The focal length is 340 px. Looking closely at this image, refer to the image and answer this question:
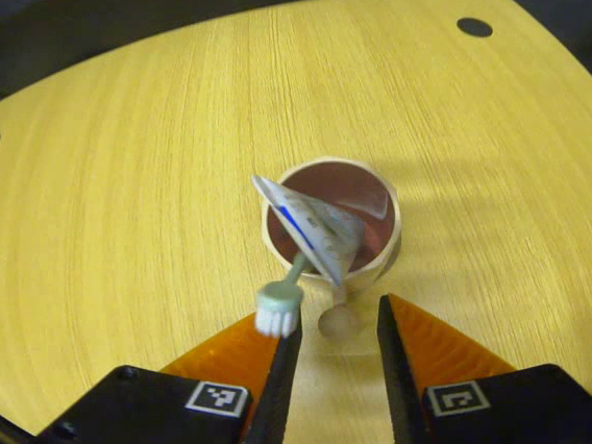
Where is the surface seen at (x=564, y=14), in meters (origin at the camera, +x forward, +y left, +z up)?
(0.252, -0.359, 0.308)

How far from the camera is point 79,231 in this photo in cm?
26.7

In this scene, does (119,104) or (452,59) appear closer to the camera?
(452,59)

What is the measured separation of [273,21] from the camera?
1.022 ft

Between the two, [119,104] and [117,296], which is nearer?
[117,296]

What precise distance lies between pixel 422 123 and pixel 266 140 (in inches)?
4.99

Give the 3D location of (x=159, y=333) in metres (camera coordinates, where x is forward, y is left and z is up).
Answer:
(0.226, 0.104, -0.098)

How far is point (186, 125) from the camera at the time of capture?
0.911 ft

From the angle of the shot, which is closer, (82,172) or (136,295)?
(136,295)

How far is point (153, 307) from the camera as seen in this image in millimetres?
232

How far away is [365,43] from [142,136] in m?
0.24

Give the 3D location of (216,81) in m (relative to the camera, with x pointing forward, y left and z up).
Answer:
(0.290, 0.082, 0.149)

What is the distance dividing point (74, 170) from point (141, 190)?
10.6 cm

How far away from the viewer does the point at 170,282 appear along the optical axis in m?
0.23

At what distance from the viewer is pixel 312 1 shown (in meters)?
0.32

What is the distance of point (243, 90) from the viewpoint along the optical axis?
0.28 meters

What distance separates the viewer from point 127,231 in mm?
256

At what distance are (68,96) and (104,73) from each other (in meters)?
0.07

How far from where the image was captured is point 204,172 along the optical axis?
25.8 cm

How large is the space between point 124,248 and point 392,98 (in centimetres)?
26.6

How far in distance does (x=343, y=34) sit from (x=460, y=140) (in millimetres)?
178
